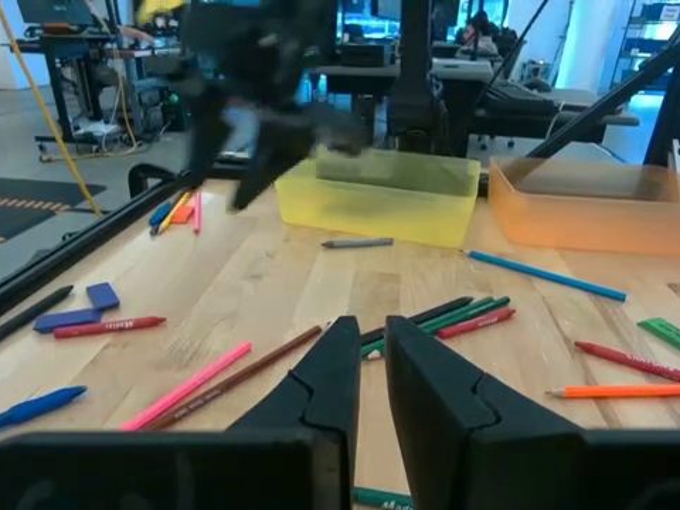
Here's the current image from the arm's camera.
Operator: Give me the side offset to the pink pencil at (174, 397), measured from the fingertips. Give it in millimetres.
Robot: Estimate: 118 mm left.
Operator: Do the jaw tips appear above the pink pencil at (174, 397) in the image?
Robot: Yes.
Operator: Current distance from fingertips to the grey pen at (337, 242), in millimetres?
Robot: 440 mm from the fingertips.
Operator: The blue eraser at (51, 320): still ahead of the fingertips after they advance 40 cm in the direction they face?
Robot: No.
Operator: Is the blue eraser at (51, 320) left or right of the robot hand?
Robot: Left, I think.
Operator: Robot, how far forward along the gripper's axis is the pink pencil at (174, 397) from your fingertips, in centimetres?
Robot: About 16.7 cm.
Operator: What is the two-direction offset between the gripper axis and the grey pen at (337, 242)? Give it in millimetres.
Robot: To center the grey pen at (337, 242) on the tool axis, the gripper moves 3 mm left and 112 mm down.
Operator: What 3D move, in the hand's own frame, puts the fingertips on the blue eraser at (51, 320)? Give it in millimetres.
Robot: Move the gripper 250 mm left, 126 mm down and 251 mm forward.
